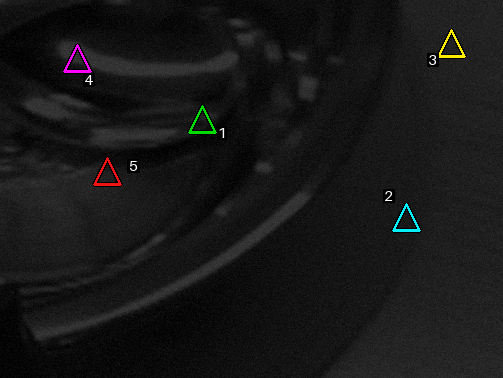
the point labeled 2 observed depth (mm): 170
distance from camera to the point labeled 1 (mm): 172
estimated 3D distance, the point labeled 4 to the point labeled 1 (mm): 28
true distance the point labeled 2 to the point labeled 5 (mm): 62
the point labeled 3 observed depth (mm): 196
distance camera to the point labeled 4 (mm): 172
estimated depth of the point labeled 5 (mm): 173
